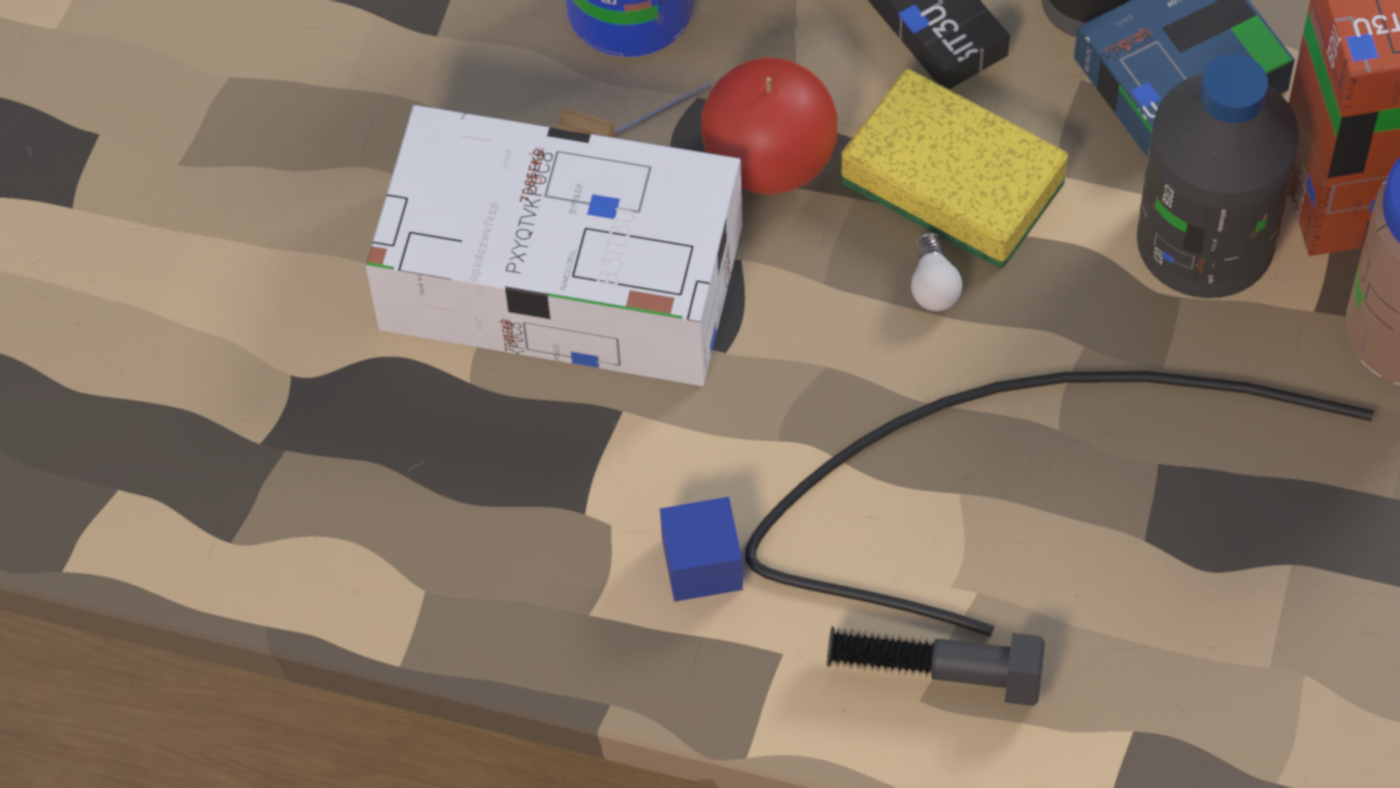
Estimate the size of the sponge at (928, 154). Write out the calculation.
True span ≈ 10.0 cm
Edge pixels: (866, 120), (1041, 215)
Span in pixels = √((1041 - 866)² + (215 - 120)²) = 199 px
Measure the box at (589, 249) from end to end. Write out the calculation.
True span ≈ 17.2 cm
Edge pixels: (381, 213), (729, 274)
Span in pixels = √((729 - 381)² + (274 - 213)²) = 353 px
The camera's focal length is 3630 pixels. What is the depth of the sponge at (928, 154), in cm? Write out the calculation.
Depth = focal length × true span / span in pixels = 3630 × 10.0 / 199 = 182.4 cm
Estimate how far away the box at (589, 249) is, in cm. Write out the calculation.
Depth = focal length × true span / span in pixels = 3630 × 17.2 / 353 = 176.9 cm
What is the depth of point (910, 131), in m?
1.814
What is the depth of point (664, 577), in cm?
172.9
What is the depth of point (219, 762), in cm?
247.2
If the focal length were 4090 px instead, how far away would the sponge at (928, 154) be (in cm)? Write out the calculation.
Depth = focal length × true span / span in pixels = 4090 × 10.0 / 199 = 205.5 cm
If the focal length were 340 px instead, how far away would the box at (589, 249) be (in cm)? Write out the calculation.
Depth = focal length × true span / span in pixels = 340 × 17.2 / 353 = 16.6 cm
